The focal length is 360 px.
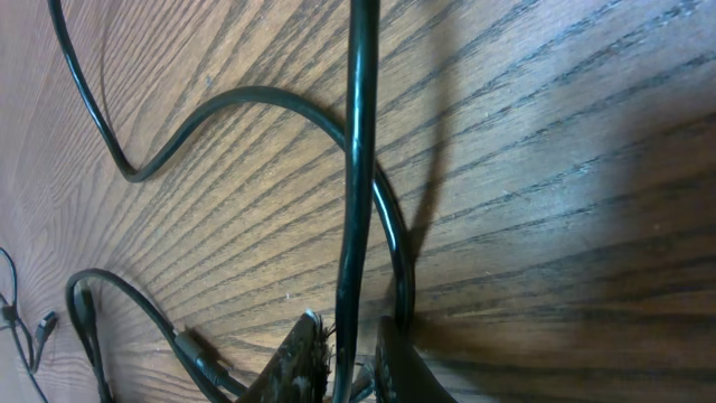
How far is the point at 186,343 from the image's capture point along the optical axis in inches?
6.97

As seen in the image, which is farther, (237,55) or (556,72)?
(237,55)

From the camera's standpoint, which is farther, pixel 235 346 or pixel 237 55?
pixel 235 346

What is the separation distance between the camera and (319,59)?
0.346 feet

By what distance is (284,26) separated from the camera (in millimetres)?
112

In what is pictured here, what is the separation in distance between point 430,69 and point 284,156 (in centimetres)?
5.6

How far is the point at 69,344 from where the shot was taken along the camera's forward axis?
0.35 meters

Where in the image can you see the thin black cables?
[360,168]

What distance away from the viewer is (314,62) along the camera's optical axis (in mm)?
106

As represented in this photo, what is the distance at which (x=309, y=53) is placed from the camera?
107 mm

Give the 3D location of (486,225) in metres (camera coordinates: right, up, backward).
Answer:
(0.030, -0.006, -0.082)

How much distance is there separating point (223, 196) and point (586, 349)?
0.421 feet

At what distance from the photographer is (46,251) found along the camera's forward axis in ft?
1.18

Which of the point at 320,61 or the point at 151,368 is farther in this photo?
the point at 151,368

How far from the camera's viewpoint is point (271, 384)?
5.9cm

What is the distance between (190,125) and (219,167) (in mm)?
22

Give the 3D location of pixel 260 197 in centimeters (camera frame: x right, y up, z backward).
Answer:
(-3.4, 0.1, -13.1)
